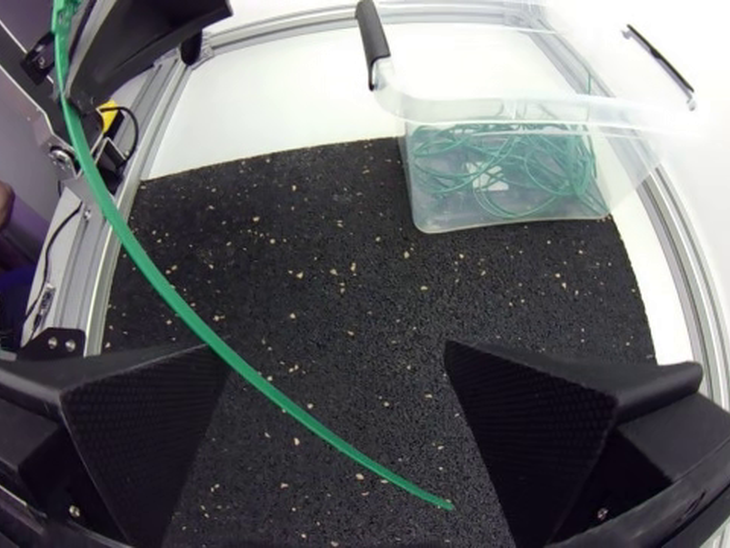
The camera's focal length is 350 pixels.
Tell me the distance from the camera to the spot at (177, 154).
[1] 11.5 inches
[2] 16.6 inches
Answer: [2] 16.6 inches
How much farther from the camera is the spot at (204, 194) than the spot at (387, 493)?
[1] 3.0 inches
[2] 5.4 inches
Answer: [2] 5.4 inches
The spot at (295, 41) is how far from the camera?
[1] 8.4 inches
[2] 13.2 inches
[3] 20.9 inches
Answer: [3] 20.9 inches
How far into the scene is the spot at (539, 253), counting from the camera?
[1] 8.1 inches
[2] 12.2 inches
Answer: [2] 12.2 inches
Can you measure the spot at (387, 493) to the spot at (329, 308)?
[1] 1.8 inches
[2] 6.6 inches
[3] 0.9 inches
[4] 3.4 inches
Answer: [2] 6.6 inches
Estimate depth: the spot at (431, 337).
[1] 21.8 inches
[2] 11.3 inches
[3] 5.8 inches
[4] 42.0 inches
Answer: [2] 11.3 inches
